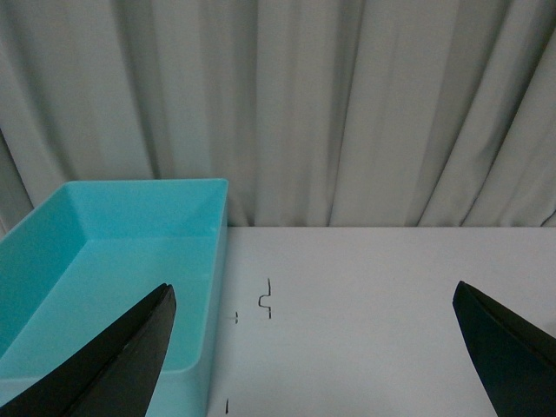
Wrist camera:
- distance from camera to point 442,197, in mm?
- 564 millimeters
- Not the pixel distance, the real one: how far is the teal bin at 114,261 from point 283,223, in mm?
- 268 millimeters
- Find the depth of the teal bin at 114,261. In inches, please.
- 19.7 inches
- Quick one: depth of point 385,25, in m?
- 0.410 meters
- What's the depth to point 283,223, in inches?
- 23.2 inches
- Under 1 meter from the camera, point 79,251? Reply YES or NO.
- YES
